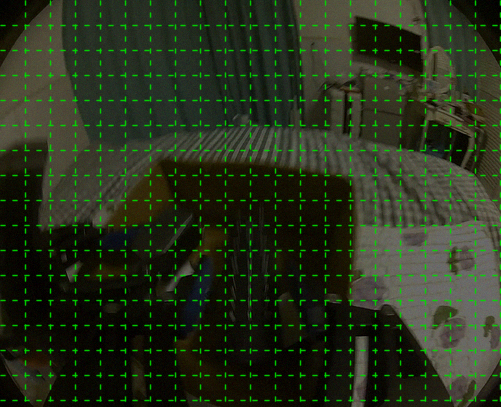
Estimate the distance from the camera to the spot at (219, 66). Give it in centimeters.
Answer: 166.7 cm
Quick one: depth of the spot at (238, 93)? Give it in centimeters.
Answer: 189.7 cm
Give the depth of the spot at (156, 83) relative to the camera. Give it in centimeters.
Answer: 104.7 cm
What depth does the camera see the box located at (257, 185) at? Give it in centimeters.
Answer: 19.4 cm
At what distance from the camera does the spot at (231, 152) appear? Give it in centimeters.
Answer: 37.2 cm
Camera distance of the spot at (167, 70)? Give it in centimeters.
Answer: 109.9 cm
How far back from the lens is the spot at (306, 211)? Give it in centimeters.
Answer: 19.6 cm
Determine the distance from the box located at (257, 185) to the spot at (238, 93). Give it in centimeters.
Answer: 213.8 cm
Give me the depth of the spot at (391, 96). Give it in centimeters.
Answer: 107.4 cm
